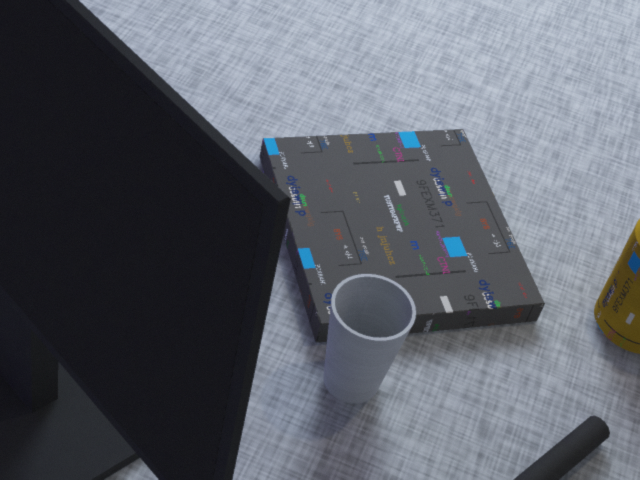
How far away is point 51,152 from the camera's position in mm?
736

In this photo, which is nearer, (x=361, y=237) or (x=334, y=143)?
(x=361, y=237)

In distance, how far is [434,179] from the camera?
1.250 m

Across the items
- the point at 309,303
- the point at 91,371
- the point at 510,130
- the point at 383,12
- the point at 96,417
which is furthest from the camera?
the point at 383,12

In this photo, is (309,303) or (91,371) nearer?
(91,371)

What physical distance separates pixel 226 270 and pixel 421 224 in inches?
23.23

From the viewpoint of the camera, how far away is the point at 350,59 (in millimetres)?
1409

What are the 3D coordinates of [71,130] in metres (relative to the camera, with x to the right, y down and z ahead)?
(-0.144, -0.064, 0.702)

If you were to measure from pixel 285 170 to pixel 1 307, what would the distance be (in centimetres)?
36.8

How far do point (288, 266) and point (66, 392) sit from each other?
0.259 meters

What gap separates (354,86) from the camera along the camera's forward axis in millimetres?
1376

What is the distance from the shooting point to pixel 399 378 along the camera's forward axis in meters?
1.101

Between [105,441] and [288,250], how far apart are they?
0.932ft

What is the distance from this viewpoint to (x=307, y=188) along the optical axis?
1.210 metres

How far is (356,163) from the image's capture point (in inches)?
49.08

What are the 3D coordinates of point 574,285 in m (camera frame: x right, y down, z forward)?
(0.256, 0.046, 1.218)

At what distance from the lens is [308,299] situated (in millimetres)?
1125
